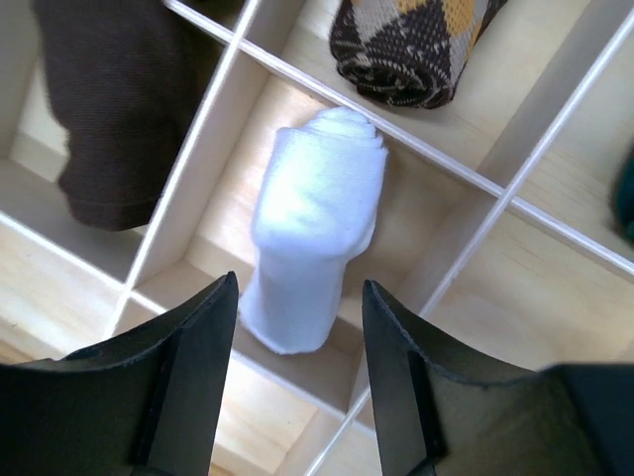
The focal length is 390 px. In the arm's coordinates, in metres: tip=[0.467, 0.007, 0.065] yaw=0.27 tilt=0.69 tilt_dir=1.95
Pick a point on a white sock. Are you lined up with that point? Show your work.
White sock: at (315, 210)
Spot straight below the gripper: (301, 284)
Error right in the image ≈ 0.006 m
Error up in the image ≈ 0.030 m
Image right, in the arm's axes = (cos(yaw), sin(yaw)) = (cos(0.27), sin(0.27)) = (0.964, 0.267)
Image up, in the arm's axes = (-sin(yaw), cos(yaw)) = (-0.267, 0.964)
Move = error right × image right + error up × image up = 0.006 × (0.964, 0.267) + 0.030 × (-0.267, 0.964) = (-0.002, 0.031) m
Target = tip + move = (0.467, 0.007) + (-0.002, 0.031) = (0.465, 0.038) m
Distance to move = √((-0.002)² + 0.031²) = 0.031 m
Lined up (within 0.02 m)? 0.031 ≥ 0.02, so no
